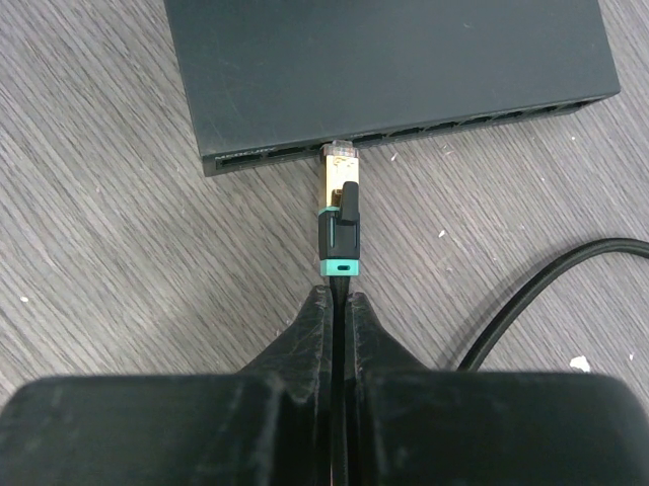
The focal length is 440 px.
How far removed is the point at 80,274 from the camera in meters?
0.140

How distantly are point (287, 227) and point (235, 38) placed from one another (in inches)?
2.41

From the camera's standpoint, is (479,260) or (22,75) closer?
(22,75)

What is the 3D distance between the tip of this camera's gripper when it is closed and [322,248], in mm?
25

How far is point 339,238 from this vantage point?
0.132 meters

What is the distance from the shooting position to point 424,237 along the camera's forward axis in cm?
16.6

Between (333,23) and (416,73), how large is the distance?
31 millimetres

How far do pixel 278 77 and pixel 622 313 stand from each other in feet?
0.565

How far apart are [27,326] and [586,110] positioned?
0.748ft

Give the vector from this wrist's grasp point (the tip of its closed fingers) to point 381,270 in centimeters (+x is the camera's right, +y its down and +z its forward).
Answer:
(1.6, -1.0, 1.2)

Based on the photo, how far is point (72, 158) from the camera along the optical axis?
0.142m

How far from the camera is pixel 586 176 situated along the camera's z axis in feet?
0.607

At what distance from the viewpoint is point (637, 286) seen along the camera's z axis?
0.186m

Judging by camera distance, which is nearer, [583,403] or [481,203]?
[583,403]

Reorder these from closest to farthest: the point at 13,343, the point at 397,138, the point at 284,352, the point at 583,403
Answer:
the point at 583,403 → the point at 284,352 → the point at 13,343 → the point at 397,138

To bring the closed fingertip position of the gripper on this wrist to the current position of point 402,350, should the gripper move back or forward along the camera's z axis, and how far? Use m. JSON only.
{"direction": "back", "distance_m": 0.058}

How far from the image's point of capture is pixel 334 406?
105 mm

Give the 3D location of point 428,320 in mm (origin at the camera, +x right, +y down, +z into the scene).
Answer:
(39, 29, 163)

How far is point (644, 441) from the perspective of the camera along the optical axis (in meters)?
0.031

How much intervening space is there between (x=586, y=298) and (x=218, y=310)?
150mm

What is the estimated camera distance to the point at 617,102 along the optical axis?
19.2 cm

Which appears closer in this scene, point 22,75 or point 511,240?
point 22,75

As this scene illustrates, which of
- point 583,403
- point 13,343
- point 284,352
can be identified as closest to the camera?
point 583,403

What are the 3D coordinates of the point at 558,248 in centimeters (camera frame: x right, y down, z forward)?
(9.9, 0.2, 17.8)

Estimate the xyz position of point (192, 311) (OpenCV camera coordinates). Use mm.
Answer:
(-43, 22, 146)

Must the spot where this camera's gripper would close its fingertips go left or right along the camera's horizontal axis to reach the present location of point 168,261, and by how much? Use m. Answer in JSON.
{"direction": "left", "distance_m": 0.056}

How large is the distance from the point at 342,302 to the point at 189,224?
0.191ft
